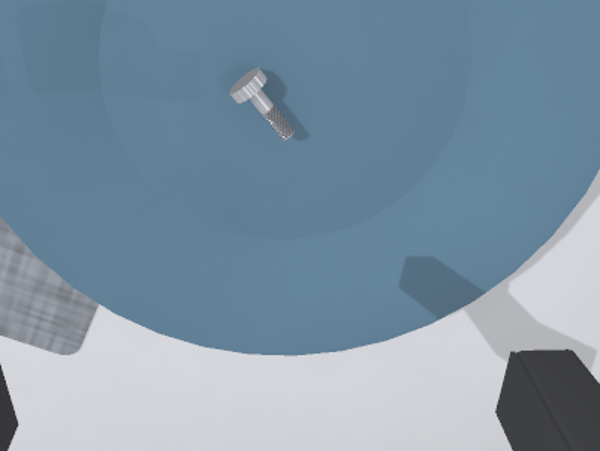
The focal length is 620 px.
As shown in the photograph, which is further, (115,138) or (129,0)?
(115,138)

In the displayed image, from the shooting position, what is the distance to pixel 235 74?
0.653ft

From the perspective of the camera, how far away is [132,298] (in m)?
0.228

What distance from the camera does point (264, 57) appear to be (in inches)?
7.74

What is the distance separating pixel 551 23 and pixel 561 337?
0.458 feet

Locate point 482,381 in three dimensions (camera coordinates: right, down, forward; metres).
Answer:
(0.082, 0.070, 0.281)

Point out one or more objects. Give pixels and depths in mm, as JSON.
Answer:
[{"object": "bolt", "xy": [261, 101], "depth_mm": 195}, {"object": "plate", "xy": [371, 90], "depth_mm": 204}]

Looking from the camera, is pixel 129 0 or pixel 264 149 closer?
pixel 129 0

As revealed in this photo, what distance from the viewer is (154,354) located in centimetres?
26.7

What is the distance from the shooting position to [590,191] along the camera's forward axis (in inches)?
9.11

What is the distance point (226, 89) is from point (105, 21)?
0.136 feet

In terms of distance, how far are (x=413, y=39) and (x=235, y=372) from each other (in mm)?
158

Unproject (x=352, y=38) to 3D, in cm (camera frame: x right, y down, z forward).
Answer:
(1.6, -5.7, 19.5)

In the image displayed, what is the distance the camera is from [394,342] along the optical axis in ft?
0.877

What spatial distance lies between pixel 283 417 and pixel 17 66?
0.189 metres

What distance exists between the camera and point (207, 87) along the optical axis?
201 millimetres

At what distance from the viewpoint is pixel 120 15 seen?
188mm
